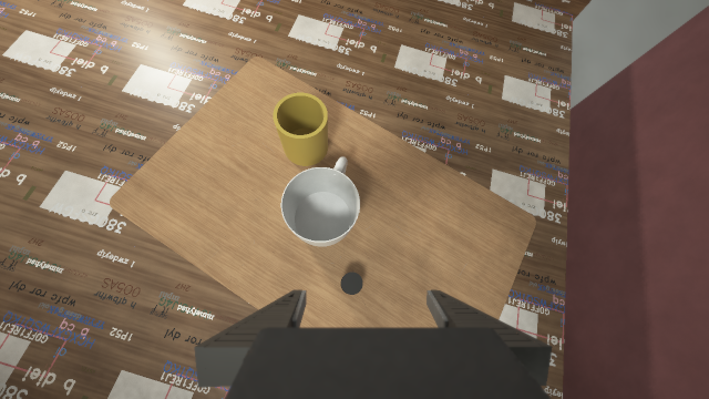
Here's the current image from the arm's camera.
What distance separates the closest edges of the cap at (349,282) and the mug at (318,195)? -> Approx. 37 mm.
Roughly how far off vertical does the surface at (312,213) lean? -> Approx. 90°.
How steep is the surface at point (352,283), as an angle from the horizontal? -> Approx. 0°.
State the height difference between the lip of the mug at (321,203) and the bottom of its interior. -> Approx. 63 mm.
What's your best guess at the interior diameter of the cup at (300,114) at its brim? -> Approx. 54 mm.
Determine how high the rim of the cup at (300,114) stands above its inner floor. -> Approx. 68 mm.
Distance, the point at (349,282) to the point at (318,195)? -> Approx. 116 mm.
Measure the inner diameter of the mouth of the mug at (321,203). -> Approx. 80 mm.
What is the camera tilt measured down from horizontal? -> Approx. 71°.
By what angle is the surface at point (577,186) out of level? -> Approx. 90°.
